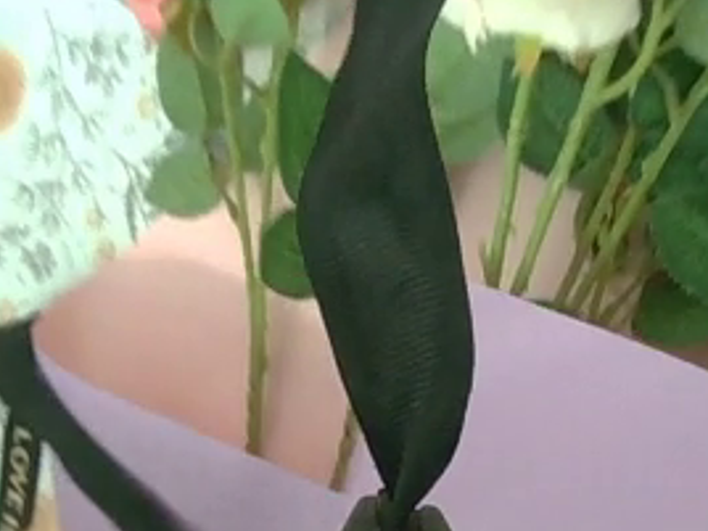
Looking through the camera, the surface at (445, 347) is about 5.6 in away.
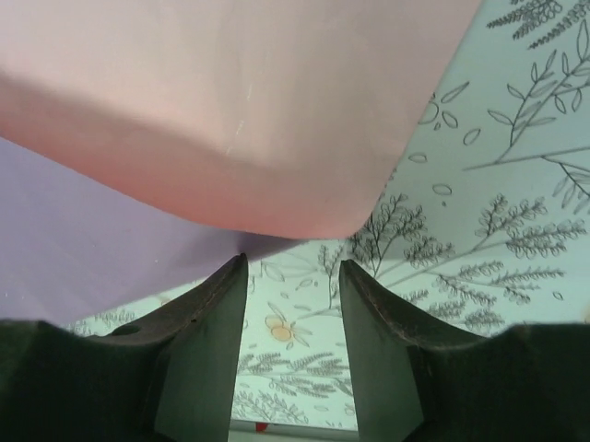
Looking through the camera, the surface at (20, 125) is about 6.2 in away.
